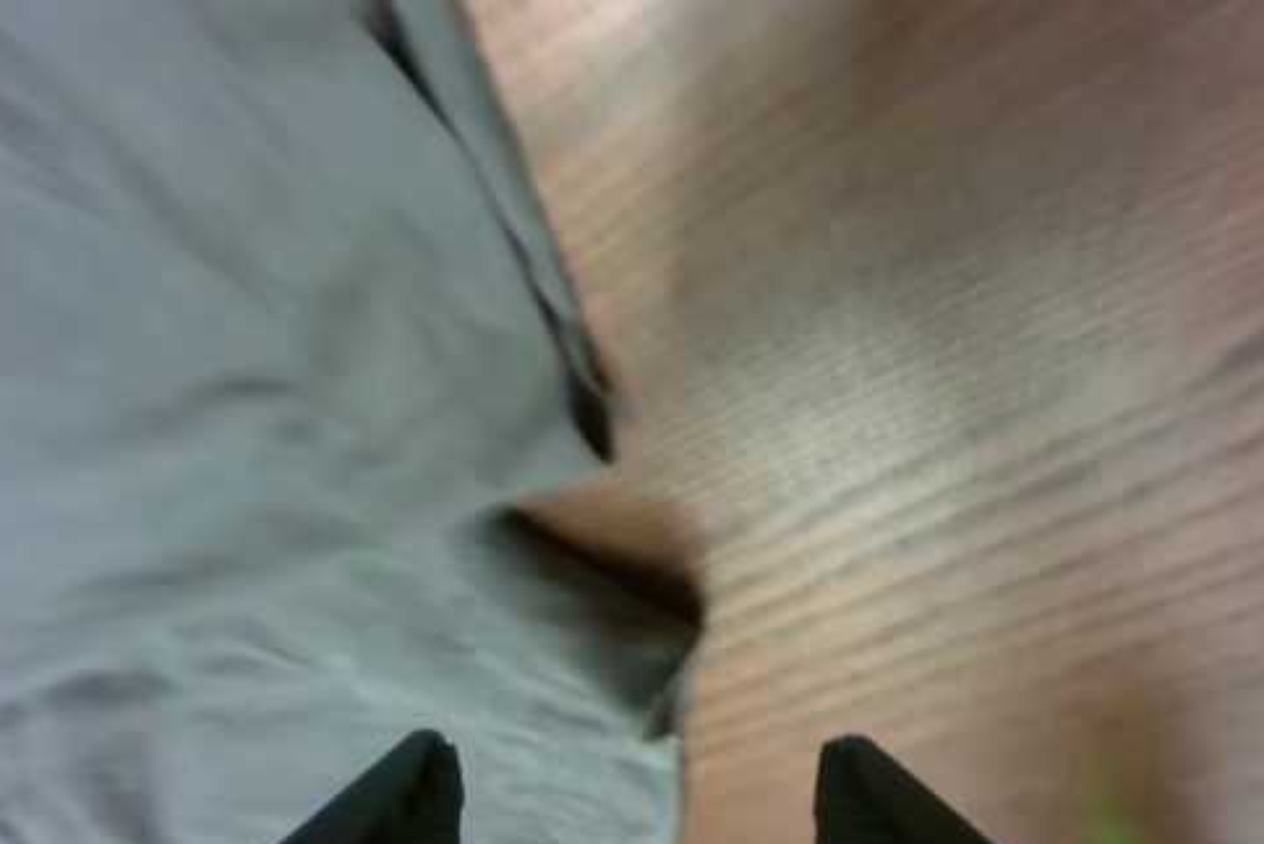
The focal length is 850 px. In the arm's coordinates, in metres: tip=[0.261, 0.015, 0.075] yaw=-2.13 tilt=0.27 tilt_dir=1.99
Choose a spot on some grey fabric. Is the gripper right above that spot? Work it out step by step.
Grey fabric: at (199, 364)
Going straight down, the gripper lands at: (703, 388)
Gap right in the picture: about -0.106 m
Gap up in the picture: about -0.005 m (as if seen from straight overhead; perspective puts the point's pixel above the landing spot)
Picture right, in the arm's axes = (cos(yaw), sin(yaw)) = (cos(-2.13), sin(-2.13)) = (-0.531, -0.848)
Picture up, in the arm's axes = (-sin(yaw), cos(yaw)) = (0.848, -0.531)
Move = gap right * picture right + gap up * picture up = -0.106 * (-0.531, -0.848) + (-0.005) * (0.848, -0.531) = (0.052, 0.093) m
New position = tip + move = (0.261, 0.015) + (0.052, 0.093) = (0.313, 0.108) m
Length of the move = sqrt(0.052^2 + 0.093^2) = 0.107 m
Lined up (within 0.02 m)? 0.107 >= 0.02, so no
